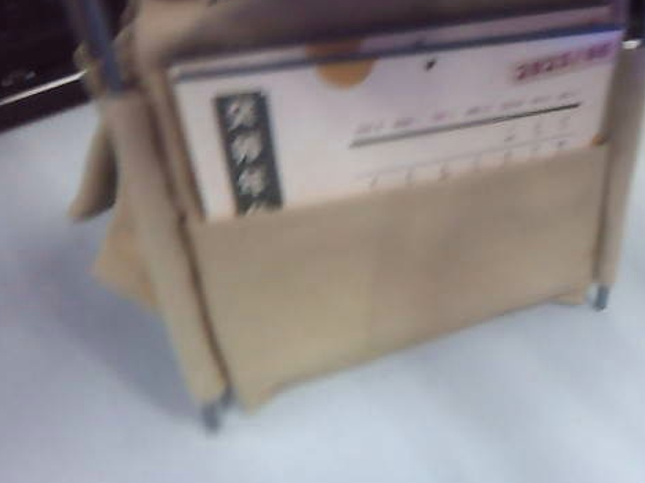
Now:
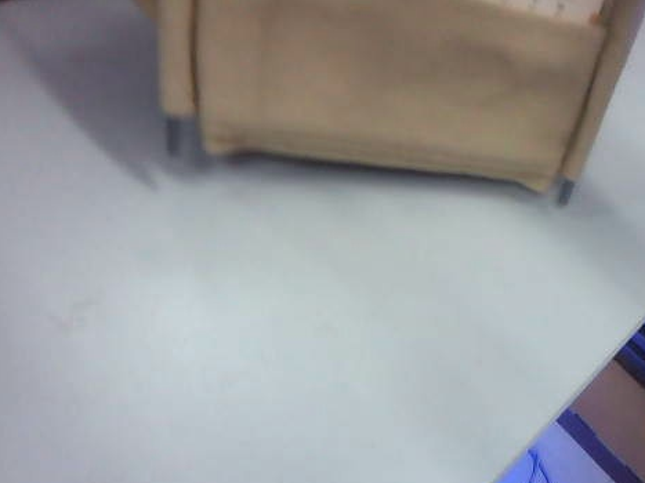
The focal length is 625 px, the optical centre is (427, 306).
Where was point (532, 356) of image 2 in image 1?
[633, 419]
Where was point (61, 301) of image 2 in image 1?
hidden
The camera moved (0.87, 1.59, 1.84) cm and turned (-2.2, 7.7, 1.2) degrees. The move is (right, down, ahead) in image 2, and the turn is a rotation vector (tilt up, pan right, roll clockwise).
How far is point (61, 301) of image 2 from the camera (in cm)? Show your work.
In image 1: hidden, so can't triangulate
Depth by eye ~ 23.0 cm
